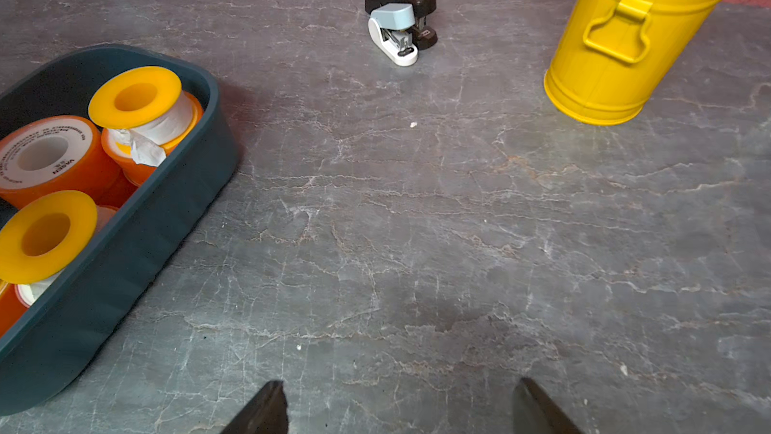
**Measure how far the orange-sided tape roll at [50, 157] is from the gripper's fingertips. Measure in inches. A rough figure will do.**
12

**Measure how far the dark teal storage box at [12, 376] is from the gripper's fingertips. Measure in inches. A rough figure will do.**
8

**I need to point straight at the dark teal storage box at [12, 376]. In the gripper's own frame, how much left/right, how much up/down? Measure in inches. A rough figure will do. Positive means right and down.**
(-8, 2)

